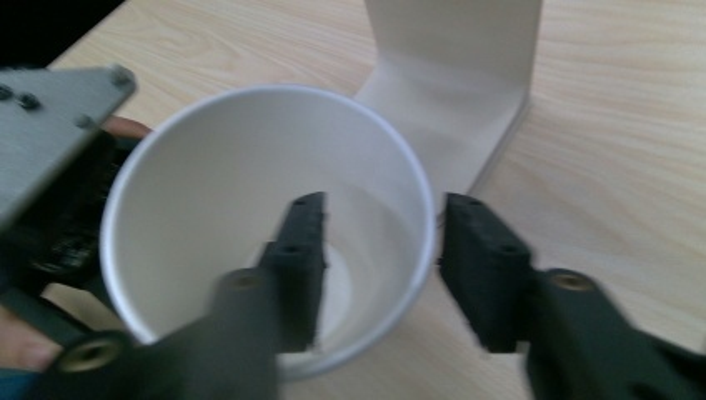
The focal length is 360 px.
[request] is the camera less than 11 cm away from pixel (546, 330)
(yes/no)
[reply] Yes.
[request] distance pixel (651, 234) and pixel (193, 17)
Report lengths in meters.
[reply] 0.449 m.
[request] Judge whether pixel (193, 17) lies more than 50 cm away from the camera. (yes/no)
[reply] No.
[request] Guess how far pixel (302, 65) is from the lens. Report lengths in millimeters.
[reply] 302 mm.
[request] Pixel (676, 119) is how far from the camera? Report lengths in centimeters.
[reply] 18.9 cm.
